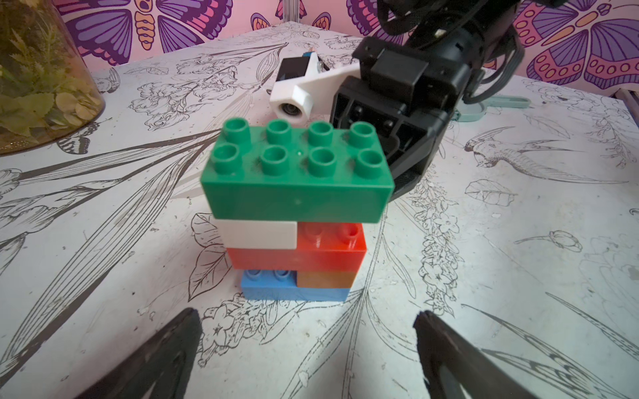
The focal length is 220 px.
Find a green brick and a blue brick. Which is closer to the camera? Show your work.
Green brick: pixel (280, 172), depth ≈ 7.4 cm
Blue brick: pixel (265, 284), depth ≈ 12.5 cm
Comparison: 7.4 < 12.5
Closer to the camera: green brick
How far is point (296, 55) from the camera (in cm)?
44.6
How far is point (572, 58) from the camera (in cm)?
40.9
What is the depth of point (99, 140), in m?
0.238
